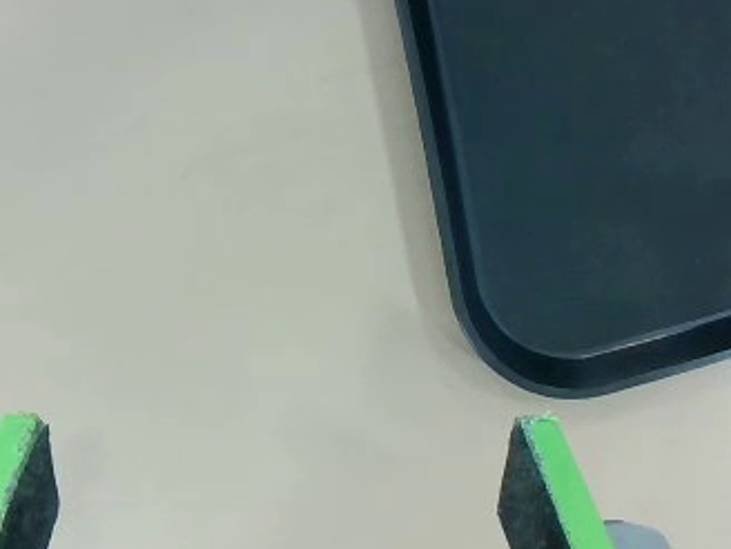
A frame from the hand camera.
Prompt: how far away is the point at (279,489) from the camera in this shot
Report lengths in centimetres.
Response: Roughly 34.4 centimetres from the viewpoint.

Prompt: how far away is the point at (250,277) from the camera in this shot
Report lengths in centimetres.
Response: Roughly 32.1 centimetres from the viewpoint.

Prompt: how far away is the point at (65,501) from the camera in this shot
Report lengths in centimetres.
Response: Roughly 33.5 centimetres from the viewpoint.

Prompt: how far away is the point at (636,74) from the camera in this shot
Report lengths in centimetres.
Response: Roughly 31.6 centimetres from the viewpoint.

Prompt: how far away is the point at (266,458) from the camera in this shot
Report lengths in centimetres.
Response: Roughly 34.0 centimetres from the viewpoint.

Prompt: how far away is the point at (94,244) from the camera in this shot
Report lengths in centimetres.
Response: Roughly 31.0 centimetres from the viewpoint.

